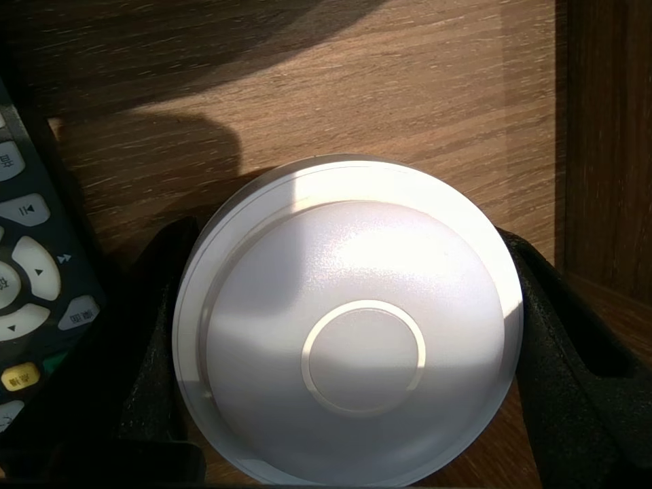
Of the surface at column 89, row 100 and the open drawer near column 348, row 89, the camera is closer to the surface at column 89, row 100.
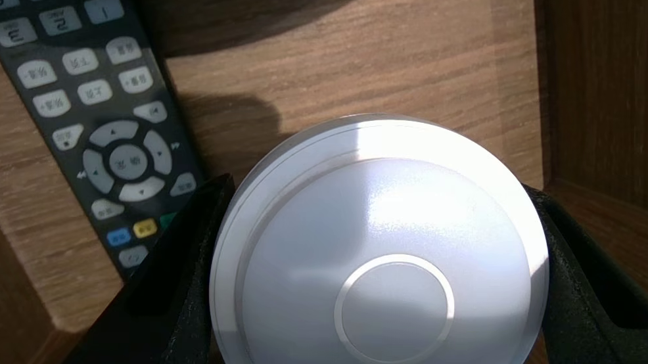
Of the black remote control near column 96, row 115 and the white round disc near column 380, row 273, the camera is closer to the white round disc.
